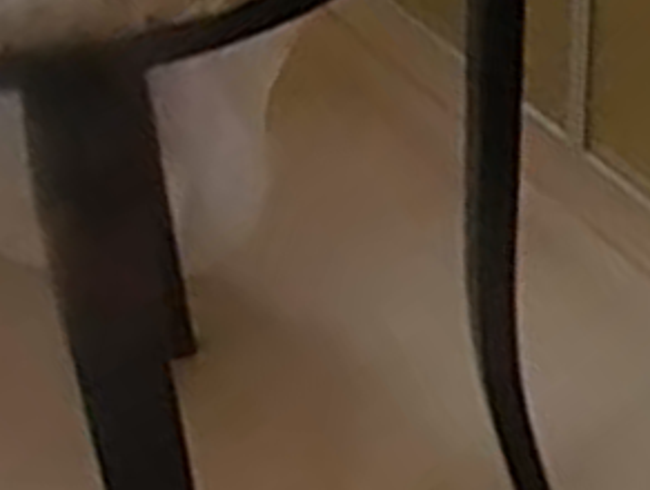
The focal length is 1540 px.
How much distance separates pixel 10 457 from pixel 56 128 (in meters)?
0.753

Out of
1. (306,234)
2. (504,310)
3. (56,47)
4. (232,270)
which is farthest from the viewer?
(306,234)

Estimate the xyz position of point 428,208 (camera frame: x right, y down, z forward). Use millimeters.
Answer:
(82, -29, 1223)

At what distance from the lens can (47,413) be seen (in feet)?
3.869

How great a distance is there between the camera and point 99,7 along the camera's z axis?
0.473 m

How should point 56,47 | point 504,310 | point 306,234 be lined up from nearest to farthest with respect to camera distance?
point 56,47
point 504,310
point 306,234

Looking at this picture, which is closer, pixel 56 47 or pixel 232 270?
pixel 56 47

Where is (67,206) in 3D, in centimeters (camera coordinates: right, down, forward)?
(-7.8, -1.2, 48.1)

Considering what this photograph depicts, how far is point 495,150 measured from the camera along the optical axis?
707 mm

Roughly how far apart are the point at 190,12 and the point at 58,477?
78.9cm

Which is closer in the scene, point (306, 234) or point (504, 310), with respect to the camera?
point (504, 310)

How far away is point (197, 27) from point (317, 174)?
0.727m

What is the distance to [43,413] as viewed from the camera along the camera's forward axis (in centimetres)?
118.0

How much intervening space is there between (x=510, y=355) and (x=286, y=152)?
0.443 meters

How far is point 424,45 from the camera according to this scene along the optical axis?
1.130 m

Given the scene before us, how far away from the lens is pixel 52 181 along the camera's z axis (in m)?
0.479

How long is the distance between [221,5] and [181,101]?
1.048 ft

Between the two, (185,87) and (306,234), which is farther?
(306,234)

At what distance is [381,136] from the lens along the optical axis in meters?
1.184

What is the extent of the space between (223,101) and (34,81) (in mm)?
350

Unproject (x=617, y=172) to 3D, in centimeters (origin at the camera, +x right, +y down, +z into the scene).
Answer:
(18.9, -4.7, 98.6)

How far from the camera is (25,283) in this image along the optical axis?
112.1 centimetres

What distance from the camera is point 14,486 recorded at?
1.197 m
